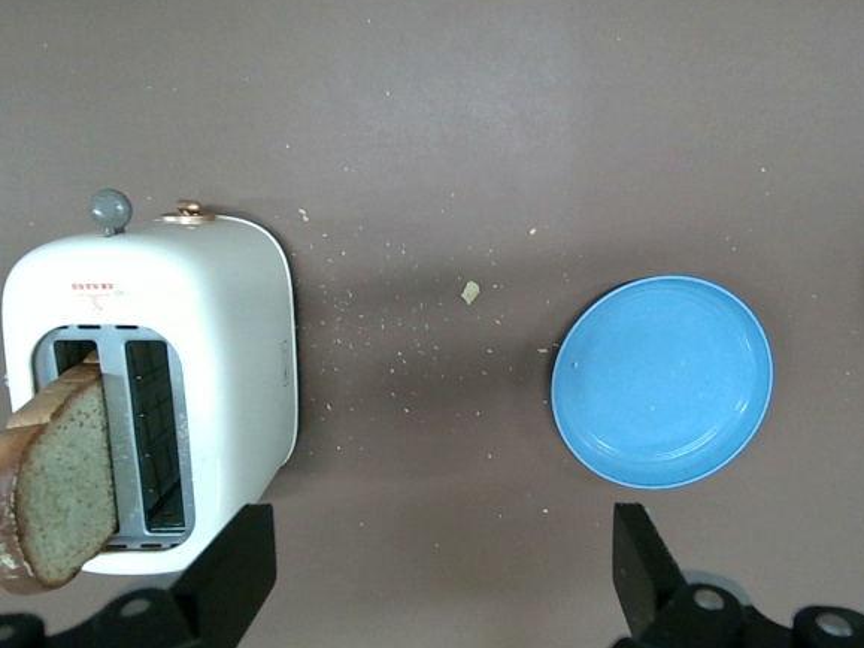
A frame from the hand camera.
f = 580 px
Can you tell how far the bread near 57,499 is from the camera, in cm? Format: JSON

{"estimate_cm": 31.4}

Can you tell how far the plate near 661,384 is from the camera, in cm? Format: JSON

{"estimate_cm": 52.6}

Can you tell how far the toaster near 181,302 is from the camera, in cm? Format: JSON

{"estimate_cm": 34.0}

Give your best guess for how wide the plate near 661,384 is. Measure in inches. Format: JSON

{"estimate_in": 7.8}

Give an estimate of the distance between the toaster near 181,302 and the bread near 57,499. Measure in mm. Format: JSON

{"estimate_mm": 124}

